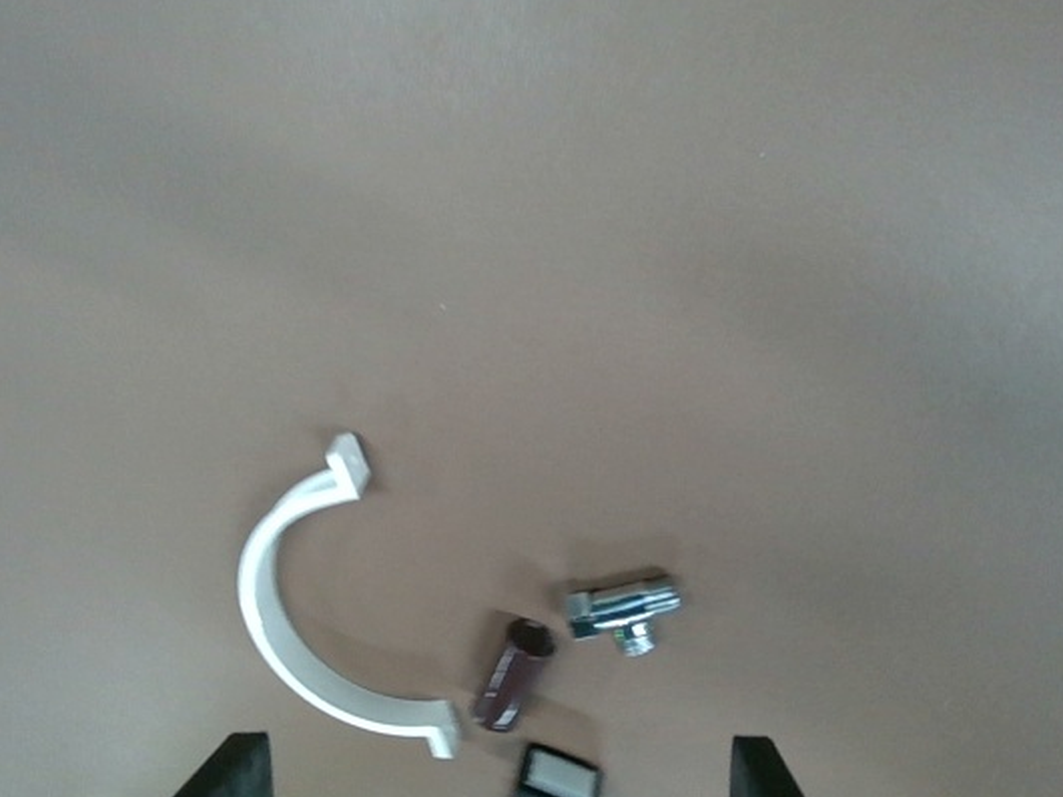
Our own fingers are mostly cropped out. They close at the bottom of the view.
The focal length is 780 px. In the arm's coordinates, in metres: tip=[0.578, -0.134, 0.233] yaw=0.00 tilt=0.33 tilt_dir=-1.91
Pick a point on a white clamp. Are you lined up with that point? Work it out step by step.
White clamp: at (293, 639)
Where the gripper would land: (581, 423)
Error right in the image ~ -0.170 m
Error up in the image ~ -0.137 m
Image right, in the arm's axes = (cos(yaw), sin(yaw)) = (cos(0.00), sin(0.00)) = (1.000, 0.000)
Image up, in the arm's axes = (-sin(yaw), cos(yaw)) = (0.000, 1.000)
Move = error right * image right + error up * image up = -0.170 * (1.000, 0.000) + (-0.137) * (0.000, 1.000) = (-0.170, -0.137) m
Target = tip + move = (0.578, -0.134) + (-0.170, -0.137) = (0.408, -0.271) m
Length of the move = sqrt((-0.170)**2 + (-0.137)**2) = 0.218 m
Lined up (within 0.02 m)? 0.218 >= 0.02, so no
